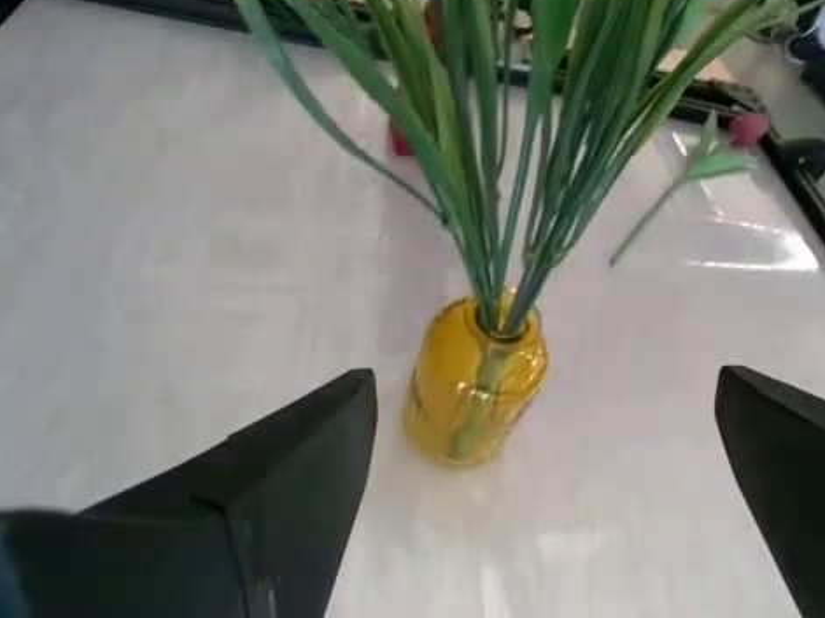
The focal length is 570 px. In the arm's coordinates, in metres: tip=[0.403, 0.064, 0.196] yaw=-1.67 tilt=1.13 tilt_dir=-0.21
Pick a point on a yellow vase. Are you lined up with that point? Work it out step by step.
Yellow vase: pixel (477, 377)
Where the gripper would land, going straight down: below the image
Error right in the image ≈ 0.011 m
Error up in the image ≈ 0.089 m
Image right, in the arm's axes = (cos(yaw), sin(yaw)) = (cos(-1.67), sin(-1.67)) = (-0.099, -0.995)
Image up, in the arm's axes = (-sin(yaw), cos(yaw)) = (0.995, -0.099)
Move = error right × image right + error up × image up = 0.011 × (-0.099, -0.995) + 0.089 × (0.995, -0.099) = (0.087, -0.020) m
New position = tip + move = (0.403, 0.064) + (0.087, -0.020) = (0.490, 0.044) m
Length of the move = √(0.087² + (-0.020)²) = 0.089 m
Lined up (within 0.02 m)? 0.089 ≥ 0.02, so no
